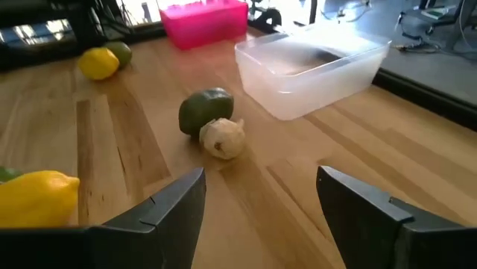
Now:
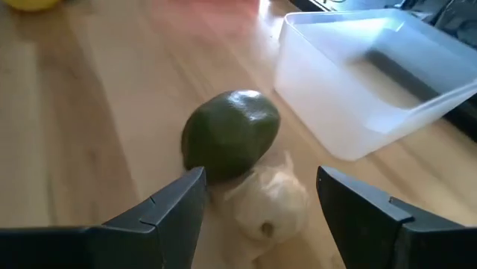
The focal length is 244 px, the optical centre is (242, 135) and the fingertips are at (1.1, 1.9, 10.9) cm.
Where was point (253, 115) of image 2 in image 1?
[212, 97]
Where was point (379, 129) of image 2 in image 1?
[290, 91]
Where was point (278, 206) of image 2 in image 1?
[218, 130]
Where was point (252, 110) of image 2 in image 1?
[211, 95]
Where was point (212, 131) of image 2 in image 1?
[191, 109]
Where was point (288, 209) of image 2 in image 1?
[224, 132]
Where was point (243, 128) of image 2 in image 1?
[206, 103]
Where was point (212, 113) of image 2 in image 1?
[189, 100]
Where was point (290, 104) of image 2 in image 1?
[252, 96]
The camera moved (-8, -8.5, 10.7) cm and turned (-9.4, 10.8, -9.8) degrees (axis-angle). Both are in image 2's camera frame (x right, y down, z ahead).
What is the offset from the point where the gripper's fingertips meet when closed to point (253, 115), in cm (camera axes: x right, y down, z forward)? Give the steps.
Match in image 1: (212, 97)
Lens distortion: small
Corrected for the turn = (212, 97) rotated by (9.4, -10.8, 9.8) degrees = (173, 43)
Parallax in x = 173 − 253 = -80 px
Pixels from centre = 173 − 242 = -69 px
Depth = (focal length × move right − pixels from centre × move ahead) ÷ parallax = (244 × (-8) − (-69) × 10.7) ÷ (-80) = (-1952 − (-738.3)) ÷ (-80) = -1213.7 ÷ (-80) = 15.2 cm
Right of the camera = (x − centre x) × depth ÷ focal length = (253 − 242) × 15.2 ÷ 244 = 0.7 cm
Down from the camera = (y − centre y) × depth ÷ focal length = (115 − 135) × 15.2 ÷ 244 = -1.2 cm
From the fingertips = (right, down, depth) − fingertips = (0.7, -1.2, 15.2) − (1.1, 1.9, 10.9) = (-0.4, -3.1, 4.3) cm
Between the fingers? no
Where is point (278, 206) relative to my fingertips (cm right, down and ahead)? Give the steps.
Match in image 1: (218, 130)
Lens distortion: small
Corrected for the turn = (218, 130) rotated by (9.4, -10.8, 9.8) degrees = (174, 80)
Parallax in y = 80 − 206 = -126 px
Pixels from centre = 80 − 135 = -55 px
Depth = (focal length × move down − pixels from centre × move ahead) ÷ parallax = (244 × (-8.5) − (-55) × 10.7) ÷ (-126) = (-2074 − (-588.5)) ÷ (-126) = -1485.5 ÷ (-126) = 11.8 cm
Right of the camera = (x − centre x) × depth ÷ focal length = (278 − 242) × 11.8 ÷ 244 = 1.7 cm
Down from the camera = (y − centre y) × depth ÷ focal length = (206 − 135) × 11.8 ÷ 244 = 3.4 cm
From the fingertips = (right, down, depth) − fingertips = (1.7, 3.4, 11.8) − (1.1, 1.9, 10.9) = (0.6, 1.5, 0.9) cm
Between the fingers? maybe
